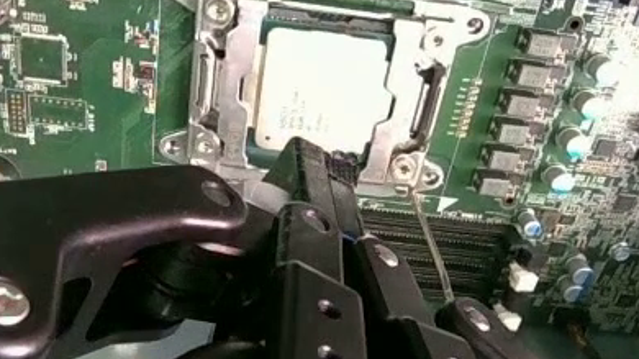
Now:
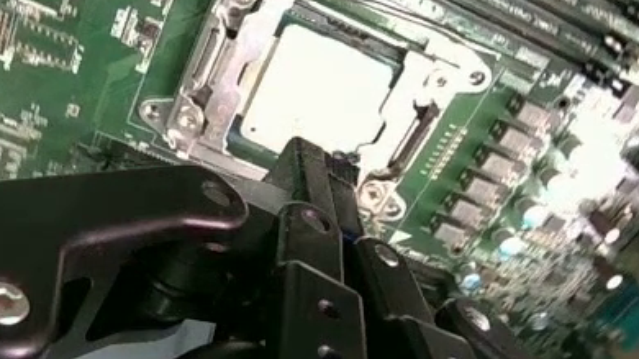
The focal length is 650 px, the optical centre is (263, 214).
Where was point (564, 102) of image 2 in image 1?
[576, 23]
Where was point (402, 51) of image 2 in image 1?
[389, 22]
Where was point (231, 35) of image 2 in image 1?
[220, 55]
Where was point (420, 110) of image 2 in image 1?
[425, 74]
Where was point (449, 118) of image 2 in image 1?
[460, 73]
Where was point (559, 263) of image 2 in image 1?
[623, 186]
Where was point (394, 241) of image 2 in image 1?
[441, 209]
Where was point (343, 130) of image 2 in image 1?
[355, 113]
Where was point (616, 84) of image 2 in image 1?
out of view
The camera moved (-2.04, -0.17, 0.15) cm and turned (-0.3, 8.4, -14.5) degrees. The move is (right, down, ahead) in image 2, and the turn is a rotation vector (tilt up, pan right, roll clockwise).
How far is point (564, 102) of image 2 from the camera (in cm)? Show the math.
In image 1: (576, 23)
Lens distortion: small
Without the rotation = (576, 23) rotated by (0.3, -8.4, 14.5) degrees = (502, 99)
Shift in x = 502 - 564 = -62 px
Pixels from centre = 502 - 263 = 239 px
Depth = (focal length · move right - pixels from centre · move ahead) / shift = (650 · (-2.04) - 239 · 0.15) / (-62) = (-1326 - 35.85) / (-62) = -1361.85 / (-62) = 22.0 cm
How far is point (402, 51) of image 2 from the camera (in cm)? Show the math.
In image 1: (389, 22)
Lens distortion: small
Without the rotation = (389, 22) rotated by (0.3, -8.4, 14.5) degrees = (337, 48)
Shift in x = 337 - 402 = -65 px
Pixels from centre = 337 - 263 = 74 px
Depth = (focal length · move right - pixels from centre · move ahead) / shift = (650 · (-2.04) - 74 · 0.15) / (-65) = (-1326 - 11.1) / (-65) = -1337.1 / (-65) = 20.6 cm
